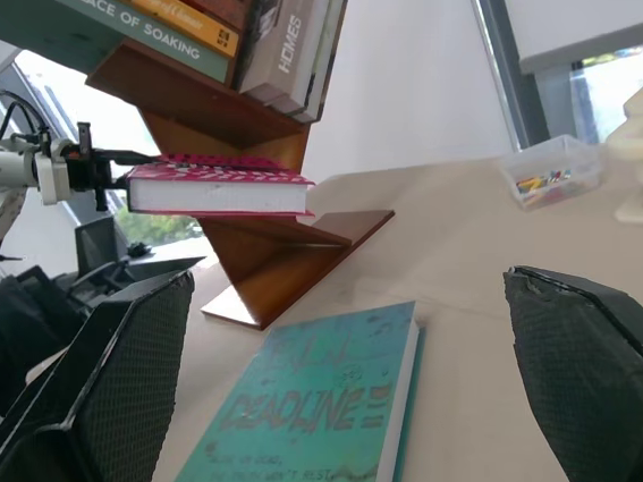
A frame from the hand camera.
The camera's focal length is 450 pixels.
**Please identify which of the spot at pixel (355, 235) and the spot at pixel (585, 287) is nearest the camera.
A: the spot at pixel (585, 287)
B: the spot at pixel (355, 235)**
A: the spot at pixel (585, 287)

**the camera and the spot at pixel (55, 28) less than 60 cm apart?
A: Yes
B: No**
A: Yes

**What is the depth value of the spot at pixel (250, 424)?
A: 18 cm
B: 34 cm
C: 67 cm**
B: 34 cm

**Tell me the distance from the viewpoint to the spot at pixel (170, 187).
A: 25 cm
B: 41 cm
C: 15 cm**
B: 41 cm

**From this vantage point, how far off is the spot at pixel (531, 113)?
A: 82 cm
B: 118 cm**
A: 82 cm

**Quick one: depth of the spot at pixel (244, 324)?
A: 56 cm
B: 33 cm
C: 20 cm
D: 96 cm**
A: 56 cm

